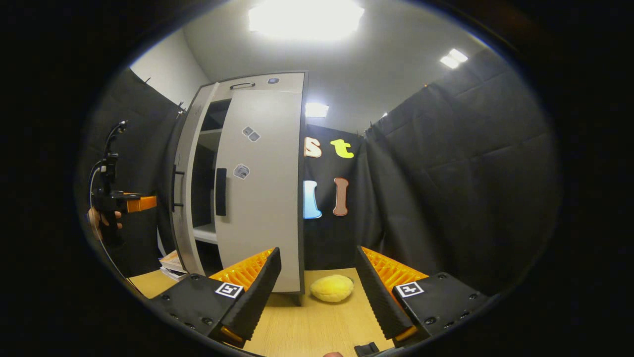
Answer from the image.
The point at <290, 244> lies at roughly 0.424 m from the camera.
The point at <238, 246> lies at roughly 0.400 m from the camera.
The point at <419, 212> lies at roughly 0.825 m from the camera.
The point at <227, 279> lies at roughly 0.078 m from the camera.
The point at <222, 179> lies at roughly 0.398 m from the camera.
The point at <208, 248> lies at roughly 0.620 m from the camera.
